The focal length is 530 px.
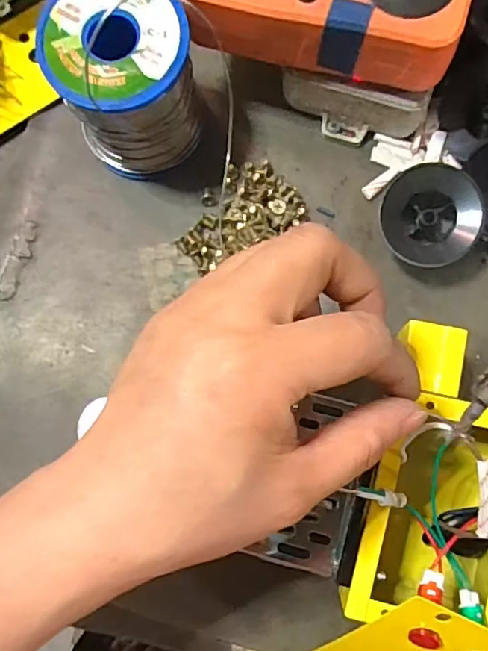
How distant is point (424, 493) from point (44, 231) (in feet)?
0.783

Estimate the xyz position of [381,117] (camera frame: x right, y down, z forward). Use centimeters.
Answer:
(7.0, -10.5, 27.7)

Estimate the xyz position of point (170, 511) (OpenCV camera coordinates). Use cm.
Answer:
(-2.0, 5.1, 14.1)

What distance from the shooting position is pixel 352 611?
0.667 feet

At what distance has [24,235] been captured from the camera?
29.0 cm

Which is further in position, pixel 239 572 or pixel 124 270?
pixel 124 270

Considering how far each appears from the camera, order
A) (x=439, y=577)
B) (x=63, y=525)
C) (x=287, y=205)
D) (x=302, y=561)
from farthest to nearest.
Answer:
1. (x=287, y=205)
2. (x=302, y=561)
3. (x=439, y=577)
4. (x=63, y=525)

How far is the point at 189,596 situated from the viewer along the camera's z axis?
24.2 centimetres

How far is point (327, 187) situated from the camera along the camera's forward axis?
289 mm

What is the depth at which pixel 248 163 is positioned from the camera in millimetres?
288

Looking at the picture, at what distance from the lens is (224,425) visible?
0.136m

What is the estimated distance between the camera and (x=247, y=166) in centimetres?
28.9

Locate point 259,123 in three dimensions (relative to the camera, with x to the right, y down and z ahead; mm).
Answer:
(9, -109, 298)

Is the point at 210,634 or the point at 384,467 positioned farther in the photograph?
the point at 210,634

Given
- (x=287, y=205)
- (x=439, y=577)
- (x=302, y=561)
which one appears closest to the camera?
(x=439, y=577)

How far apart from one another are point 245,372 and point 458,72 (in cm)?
22.5

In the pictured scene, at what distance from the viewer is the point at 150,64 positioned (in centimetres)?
23.8

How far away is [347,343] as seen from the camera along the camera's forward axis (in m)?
0.149

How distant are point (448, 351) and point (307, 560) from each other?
11.1 cm

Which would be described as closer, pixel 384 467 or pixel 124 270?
pixel 384 467

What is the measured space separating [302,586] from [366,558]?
5.1 cm

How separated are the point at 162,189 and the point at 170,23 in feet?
0.257

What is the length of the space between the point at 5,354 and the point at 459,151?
0.255m
